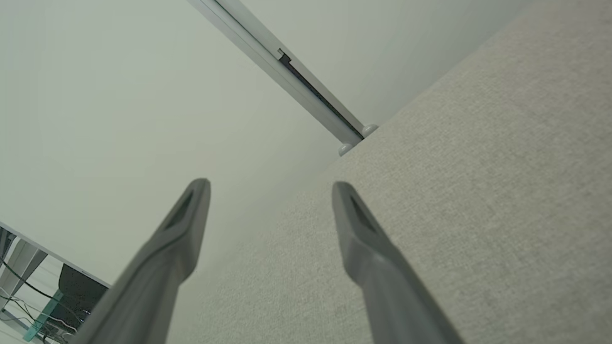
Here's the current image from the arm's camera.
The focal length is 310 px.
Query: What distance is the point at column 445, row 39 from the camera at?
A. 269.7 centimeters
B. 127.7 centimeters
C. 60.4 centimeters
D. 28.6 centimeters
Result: C. 60.4 centimeters
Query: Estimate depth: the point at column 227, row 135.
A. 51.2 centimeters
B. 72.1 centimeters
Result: B. 72.1 centimeters
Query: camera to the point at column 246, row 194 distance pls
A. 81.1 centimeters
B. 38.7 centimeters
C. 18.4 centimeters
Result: A. 81.1 centimeters
